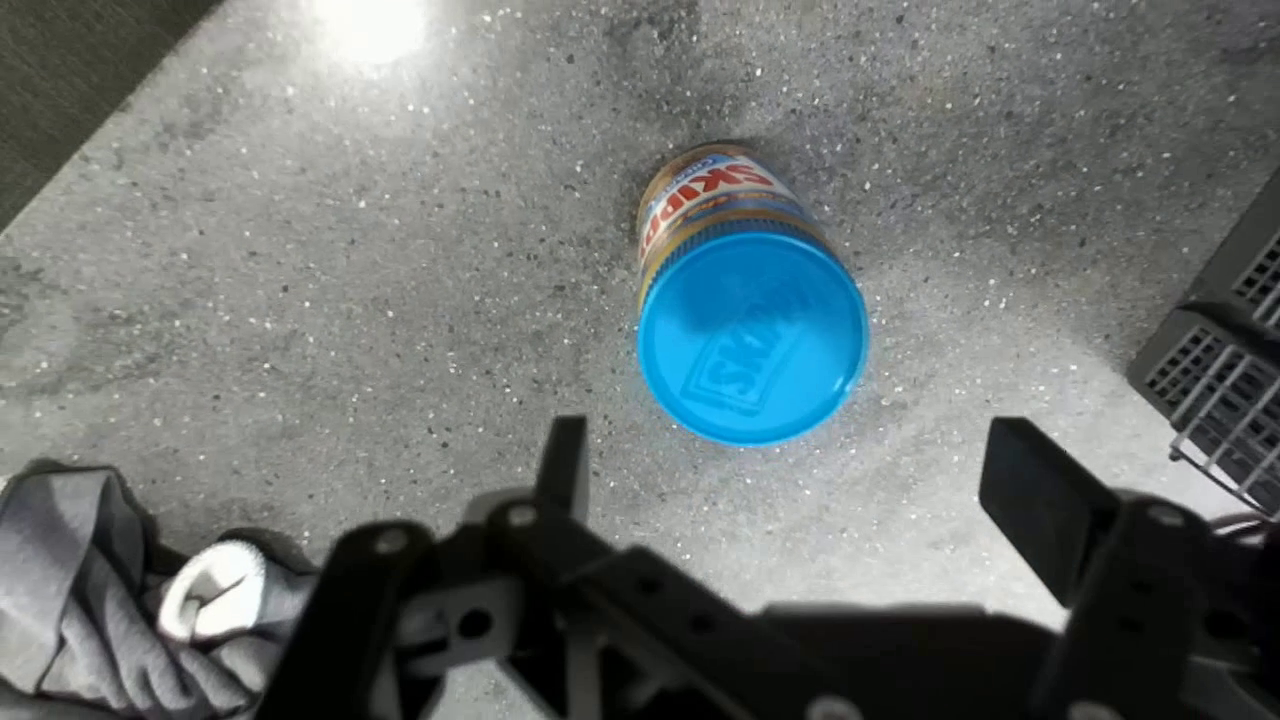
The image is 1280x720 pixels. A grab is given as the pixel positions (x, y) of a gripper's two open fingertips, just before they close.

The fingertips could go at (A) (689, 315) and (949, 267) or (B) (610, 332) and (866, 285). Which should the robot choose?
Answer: B

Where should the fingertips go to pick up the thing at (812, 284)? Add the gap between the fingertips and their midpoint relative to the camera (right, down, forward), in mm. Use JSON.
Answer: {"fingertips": [[618, 356], [865, 261]], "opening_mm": 90, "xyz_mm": [32, -18, 252]}

